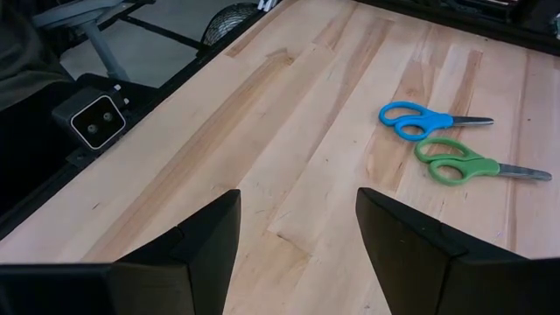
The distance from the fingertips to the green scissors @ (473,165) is 24.6 cm.
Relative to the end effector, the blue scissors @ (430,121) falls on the right.
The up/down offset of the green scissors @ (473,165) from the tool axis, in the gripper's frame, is 5.2 cm down.
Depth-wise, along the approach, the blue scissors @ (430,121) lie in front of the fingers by 20.9 cm.
